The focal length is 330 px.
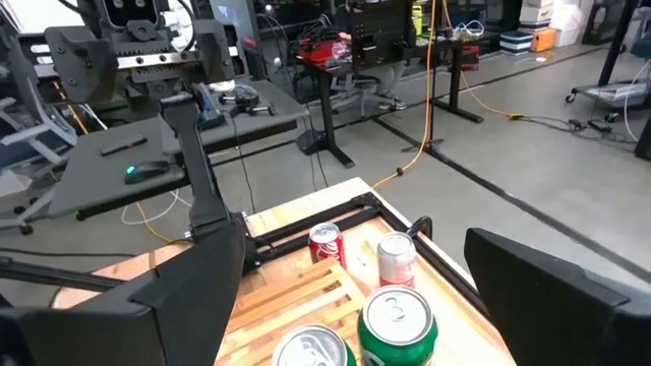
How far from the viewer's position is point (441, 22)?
2.751 metres

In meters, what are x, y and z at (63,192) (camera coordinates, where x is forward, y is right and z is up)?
(0.953, -0.785, -0.030)

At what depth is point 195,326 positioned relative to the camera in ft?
0.243

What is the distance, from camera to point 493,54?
4.773 meters

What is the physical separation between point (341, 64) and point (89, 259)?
2.111m

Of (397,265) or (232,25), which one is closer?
(232,25)

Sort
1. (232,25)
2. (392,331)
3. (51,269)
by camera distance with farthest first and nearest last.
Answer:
(51,269), (232,25), (392,331)

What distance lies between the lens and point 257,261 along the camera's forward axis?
0.694 m

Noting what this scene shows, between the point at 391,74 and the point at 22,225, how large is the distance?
3146mm

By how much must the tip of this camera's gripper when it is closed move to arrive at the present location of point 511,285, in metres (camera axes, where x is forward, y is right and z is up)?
(-0.025, 0.035, -0.008)

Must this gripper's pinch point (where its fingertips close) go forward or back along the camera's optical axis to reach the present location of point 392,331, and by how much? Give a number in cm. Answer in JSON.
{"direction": "forward", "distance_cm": 13.9}

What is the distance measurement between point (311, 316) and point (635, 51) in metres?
3.950

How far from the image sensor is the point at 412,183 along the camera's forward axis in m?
2.371

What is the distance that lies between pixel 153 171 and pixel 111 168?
0.190 metres

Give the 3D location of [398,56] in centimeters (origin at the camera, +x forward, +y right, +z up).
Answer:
(237.0, 47.7, 90.8)

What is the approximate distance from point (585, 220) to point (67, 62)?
7.700 ft

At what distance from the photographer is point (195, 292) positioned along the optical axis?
73 millimetres

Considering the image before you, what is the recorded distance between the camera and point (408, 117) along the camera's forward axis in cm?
331.8

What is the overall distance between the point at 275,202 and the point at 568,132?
8.108 feet

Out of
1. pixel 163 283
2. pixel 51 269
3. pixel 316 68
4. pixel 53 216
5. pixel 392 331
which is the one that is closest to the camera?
pixel 163 283

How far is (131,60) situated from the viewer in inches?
11.92

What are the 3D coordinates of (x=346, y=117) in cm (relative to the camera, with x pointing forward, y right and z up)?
(344.5, 15.0, 67.8)

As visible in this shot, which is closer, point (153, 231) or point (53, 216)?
point (53, 216)

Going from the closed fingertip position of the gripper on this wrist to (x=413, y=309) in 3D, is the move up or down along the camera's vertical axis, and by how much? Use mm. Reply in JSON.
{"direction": "down", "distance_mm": 82}

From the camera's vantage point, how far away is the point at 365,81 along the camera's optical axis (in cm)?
330.2

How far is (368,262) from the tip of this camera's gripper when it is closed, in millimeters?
598

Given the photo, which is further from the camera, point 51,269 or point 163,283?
point 51,269
